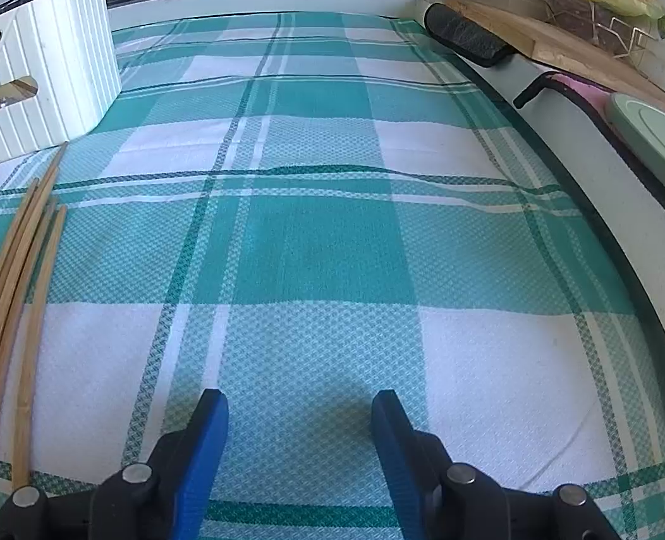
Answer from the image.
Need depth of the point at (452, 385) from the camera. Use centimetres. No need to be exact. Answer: 13 cm
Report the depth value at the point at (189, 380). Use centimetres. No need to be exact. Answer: 13 cm
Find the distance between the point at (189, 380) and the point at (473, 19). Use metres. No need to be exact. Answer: 0.45 m
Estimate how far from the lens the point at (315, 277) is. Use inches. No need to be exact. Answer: 6 in
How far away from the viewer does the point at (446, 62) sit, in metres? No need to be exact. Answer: 0.39 m
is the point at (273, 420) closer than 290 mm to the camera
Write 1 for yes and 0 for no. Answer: 1
